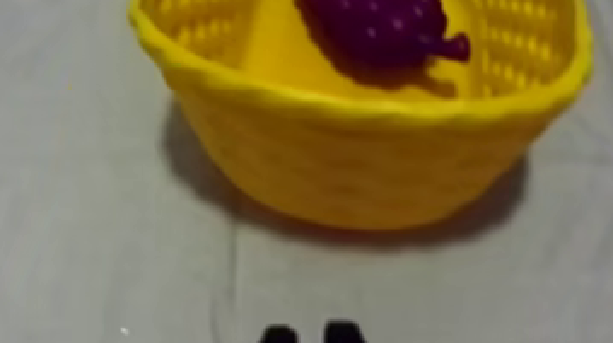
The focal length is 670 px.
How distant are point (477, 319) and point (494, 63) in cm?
14.0

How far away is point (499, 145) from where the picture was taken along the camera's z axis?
0.786 ft

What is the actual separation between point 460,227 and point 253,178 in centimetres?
10.4

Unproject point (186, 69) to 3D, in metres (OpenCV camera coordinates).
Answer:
(-0.041, -0.035, 0.222)

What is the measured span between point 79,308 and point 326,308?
0.363 feet

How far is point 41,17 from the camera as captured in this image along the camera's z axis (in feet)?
1.25

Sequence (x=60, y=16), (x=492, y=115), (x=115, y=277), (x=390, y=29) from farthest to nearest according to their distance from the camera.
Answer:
(x=60, y=16) → (x=390, y=29) → (x=115, y=277) → (x=492, y=115)

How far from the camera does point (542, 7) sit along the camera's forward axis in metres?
0.30

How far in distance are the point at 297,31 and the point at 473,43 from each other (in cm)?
10.1

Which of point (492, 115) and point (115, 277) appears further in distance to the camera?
point (115, 277)

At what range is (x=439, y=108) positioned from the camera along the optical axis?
213 mm

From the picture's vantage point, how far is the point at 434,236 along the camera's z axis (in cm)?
30.9

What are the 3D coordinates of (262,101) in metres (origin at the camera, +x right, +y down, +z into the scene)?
(-0.015, -0.023, 0.219)

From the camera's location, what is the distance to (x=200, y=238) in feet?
0.99

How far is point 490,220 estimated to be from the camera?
1.030 ft

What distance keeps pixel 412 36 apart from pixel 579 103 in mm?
111

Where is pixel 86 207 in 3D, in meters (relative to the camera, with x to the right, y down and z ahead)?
(-0.107, 0.017, 0.310)

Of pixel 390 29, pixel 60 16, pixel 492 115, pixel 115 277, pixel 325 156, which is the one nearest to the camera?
pixel 492 115

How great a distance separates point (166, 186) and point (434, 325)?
0.14 meters

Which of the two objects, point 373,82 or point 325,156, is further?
point 373,82

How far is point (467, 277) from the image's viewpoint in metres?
0.30

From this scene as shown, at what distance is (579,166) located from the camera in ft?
1.10

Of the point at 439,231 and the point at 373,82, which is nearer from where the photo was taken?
the point at 439,231
